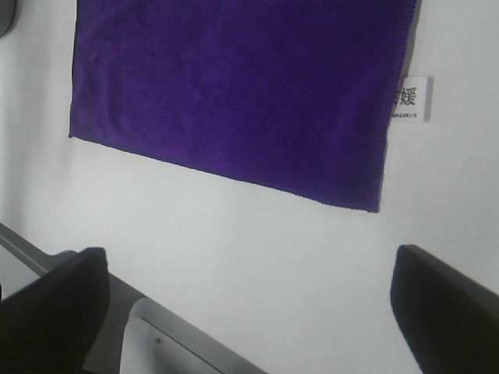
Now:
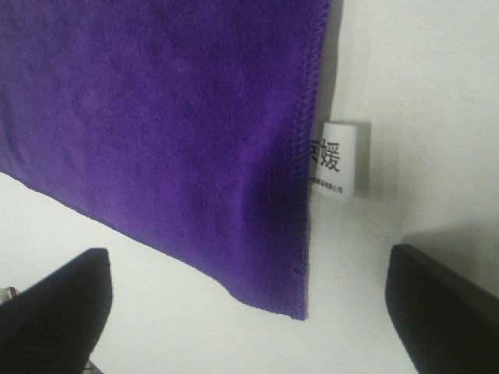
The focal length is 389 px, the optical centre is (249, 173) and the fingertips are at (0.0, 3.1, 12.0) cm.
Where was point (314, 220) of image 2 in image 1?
[390, 142]
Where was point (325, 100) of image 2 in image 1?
[406, 65]
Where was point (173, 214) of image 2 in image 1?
[275, 153]
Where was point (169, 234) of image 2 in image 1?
[268, 168]
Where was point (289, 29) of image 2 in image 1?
[386, 24]
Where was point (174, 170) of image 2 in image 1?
[281, 119]
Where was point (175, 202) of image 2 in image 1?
[278, 143]
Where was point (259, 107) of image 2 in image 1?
[359, 71]
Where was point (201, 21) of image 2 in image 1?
[321, 20]
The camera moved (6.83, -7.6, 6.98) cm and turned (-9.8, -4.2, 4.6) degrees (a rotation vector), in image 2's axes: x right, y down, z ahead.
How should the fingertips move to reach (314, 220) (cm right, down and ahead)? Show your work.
Match in image 1: (390, 142)
Lens distortion: small
Corrected for the turn = (390, 142) rotated by (9.8, 4.2, -4.6) degrees = (422, 58)
Parallax in y = 58 - 220 = -162 px
Pixels from centre = 58 - 173 = -115 px
Depth = (focal length * move down - pixels from centre * move ahead) / parallax = (389 * (-7.6) - (-115) * 6.98) / (-162) = (-2956.4 - (-802.7)) / (-162) = -2153.7 / (-162) = 13.3 cm
Right of the camera = (x - centre x) * depth / focal length = (314 - 249) * 13.3 / 389 = 2.2 cm
Down from the camera = (y - centre y) * depth / focal length = (220 - 173) * 13.3 / 389 = 1.6 cm
From the fingertips = (right, down, depth) - fingertips = (2.2, 1.6, 13.3) - (0.0, 3.1, 12.0) = (2.2, -1.5, 1.3) cm
Would the fingertips close on that exact spot? no
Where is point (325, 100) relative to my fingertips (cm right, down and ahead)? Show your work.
Match in image 1: (406, 65)
Lens distortion: small
Corrected for the turn = (406, 65) rotated by (9.8, 4.2, -4.6) degrees = (440, -31)
Parallax in y = -31 - 100 = -131 px
Pixels from centre = -31 - 173 = -204 px
Depth = (focal length * move down - pixels from centre * move ahead) / parallax = (389 * (-7.6) - (-204) * 6.98) / (-131) = (-2956.4 - (-1423.92)) / (-131) = -1532.48 / (-131) = 11.7 cm
Right of the camera = (x - centre x) * depth / focal length = (325 - 249) * 11.7 / 389 = 2.3 cm
Down from the camera = (y - centre y) * depth / focal length = (100 - 173) * 11.7 / 389 = -2.2 cm
From the fingertips = (right, down, depth) - fingertips = (2.3, -2.2, 11.7) - (0.0, 3.1, 12.0) = (2.3, -5.3, -0.3) cm
Would the fingertips close on that exact spot? no
